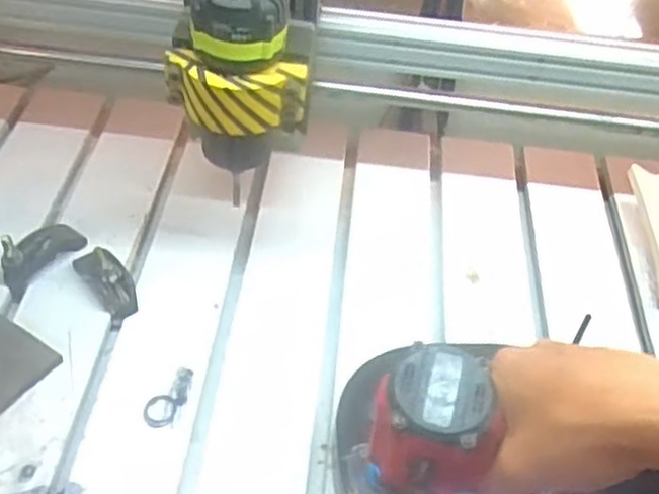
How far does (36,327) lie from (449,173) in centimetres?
48.9

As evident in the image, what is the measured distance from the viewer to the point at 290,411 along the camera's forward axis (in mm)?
662

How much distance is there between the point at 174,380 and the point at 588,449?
41.9 cm

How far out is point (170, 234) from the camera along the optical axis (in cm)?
79.2

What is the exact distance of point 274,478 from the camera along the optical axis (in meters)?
0.621

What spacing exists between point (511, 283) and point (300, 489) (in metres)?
0.318

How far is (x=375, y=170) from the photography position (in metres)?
0.897

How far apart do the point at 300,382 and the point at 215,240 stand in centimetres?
19.5

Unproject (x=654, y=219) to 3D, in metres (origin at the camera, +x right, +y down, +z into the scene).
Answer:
(0.340, -0.029, 0.789)

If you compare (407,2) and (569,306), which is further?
(407,2)

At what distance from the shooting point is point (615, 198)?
882mm

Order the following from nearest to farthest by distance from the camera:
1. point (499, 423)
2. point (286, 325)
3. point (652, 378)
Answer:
1. point (652, 378)
2. point (499, 423)
3. point (286, 325)

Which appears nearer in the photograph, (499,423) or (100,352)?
(499,423)

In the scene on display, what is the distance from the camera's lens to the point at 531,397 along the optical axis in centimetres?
36.9

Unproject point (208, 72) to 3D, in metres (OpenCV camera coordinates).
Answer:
(-0.096, -0.137, 0.586)

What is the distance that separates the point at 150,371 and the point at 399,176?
38.4 centimetres

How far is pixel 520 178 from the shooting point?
90.0cm

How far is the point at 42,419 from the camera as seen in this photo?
24.83 inches

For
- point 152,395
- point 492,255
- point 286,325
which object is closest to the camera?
point 152,395

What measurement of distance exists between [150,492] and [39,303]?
0.225 meters

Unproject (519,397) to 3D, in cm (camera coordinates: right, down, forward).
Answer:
(9.5, 7.5, 37.5)

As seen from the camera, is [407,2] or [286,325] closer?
[286,325]

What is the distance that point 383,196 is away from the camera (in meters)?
0.869
